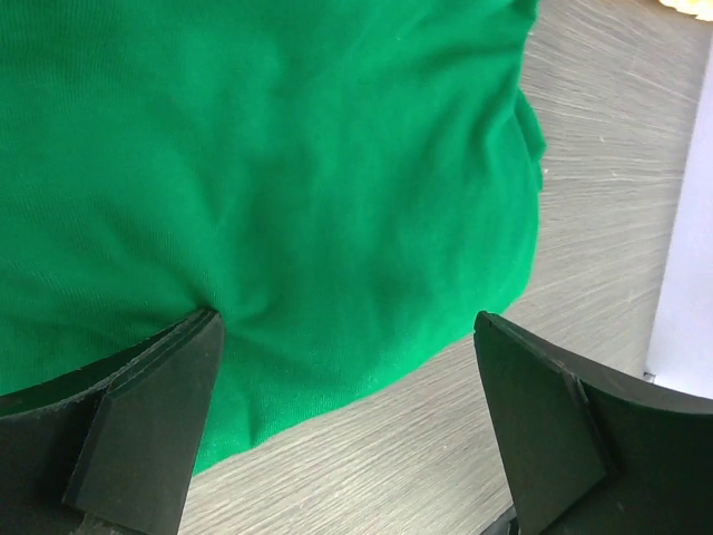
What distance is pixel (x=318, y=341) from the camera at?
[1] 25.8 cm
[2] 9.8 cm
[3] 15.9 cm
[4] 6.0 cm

3

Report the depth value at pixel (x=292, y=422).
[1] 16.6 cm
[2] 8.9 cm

1

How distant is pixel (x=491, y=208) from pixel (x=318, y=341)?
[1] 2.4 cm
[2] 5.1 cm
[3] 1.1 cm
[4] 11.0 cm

4

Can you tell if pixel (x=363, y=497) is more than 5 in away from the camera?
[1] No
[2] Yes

2

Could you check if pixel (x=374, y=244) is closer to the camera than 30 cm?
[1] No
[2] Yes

2

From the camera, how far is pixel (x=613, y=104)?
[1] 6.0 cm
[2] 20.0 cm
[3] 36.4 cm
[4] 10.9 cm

3

